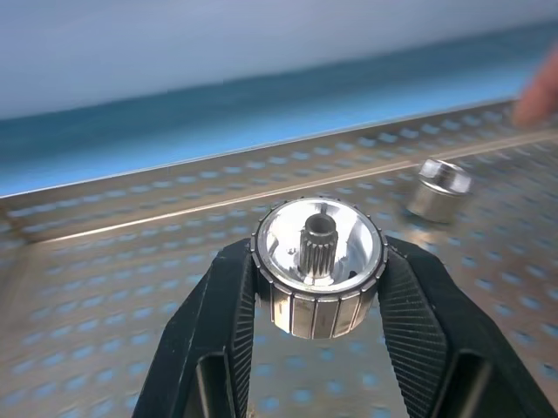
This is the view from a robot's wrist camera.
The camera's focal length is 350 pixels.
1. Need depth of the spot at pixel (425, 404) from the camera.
about 6.7 cm
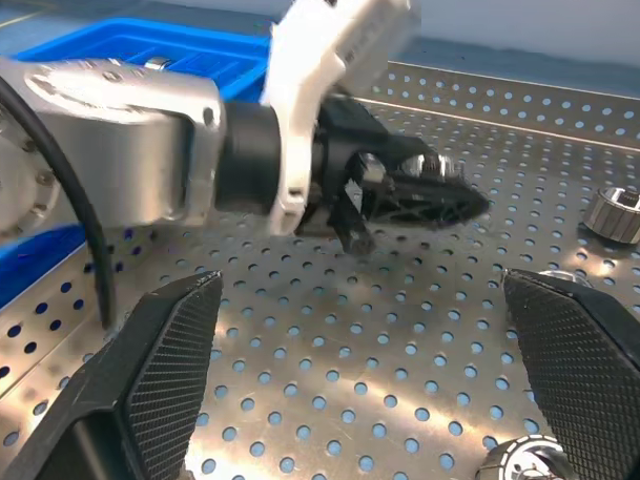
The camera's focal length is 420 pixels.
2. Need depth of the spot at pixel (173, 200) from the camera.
about 17.1 cm
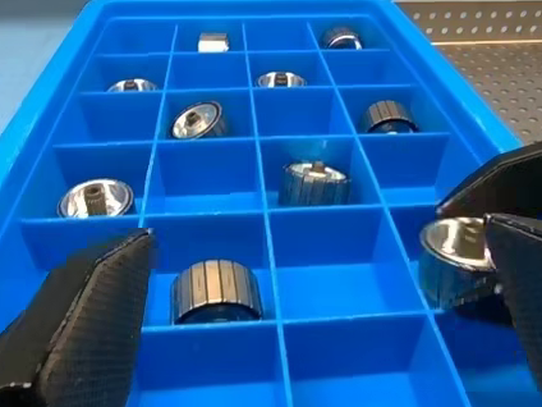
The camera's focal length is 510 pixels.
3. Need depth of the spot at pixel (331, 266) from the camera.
about 23.6 cm
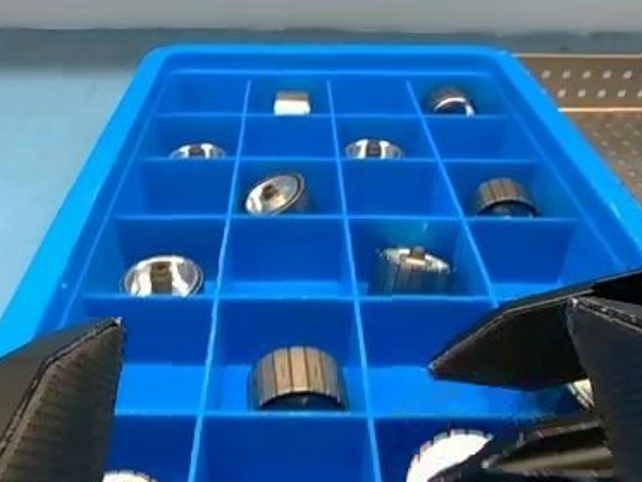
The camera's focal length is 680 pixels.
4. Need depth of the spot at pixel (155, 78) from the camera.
about 37.2 cm
